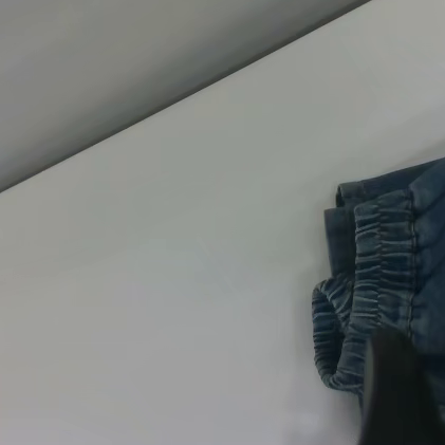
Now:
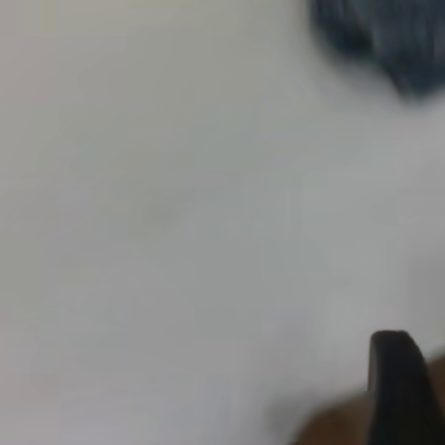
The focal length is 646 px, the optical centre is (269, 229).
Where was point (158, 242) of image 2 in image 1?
out of view
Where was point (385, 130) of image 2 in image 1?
out of view
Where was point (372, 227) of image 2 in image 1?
out of view
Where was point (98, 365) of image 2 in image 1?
out of view
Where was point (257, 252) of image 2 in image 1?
out of view
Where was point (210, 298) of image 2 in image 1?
out of view
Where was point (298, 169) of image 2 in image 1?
out of view
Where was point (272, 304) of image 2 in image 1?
out of view
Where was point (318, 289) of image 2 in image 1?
out of view
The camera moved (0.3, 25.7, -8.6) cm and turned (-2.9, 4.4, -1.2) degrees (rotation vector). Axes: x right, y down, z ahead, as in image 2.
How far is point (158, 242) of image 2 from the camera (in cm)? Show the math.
Match in image 1: out of view, so can't triangulate
Depth by eye ≈ 54.2 cm
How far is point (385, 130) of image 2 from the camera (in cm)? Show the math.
Match in image 1: out of view, so can't triangulate
Depth by eye ≈ 54.5 cm
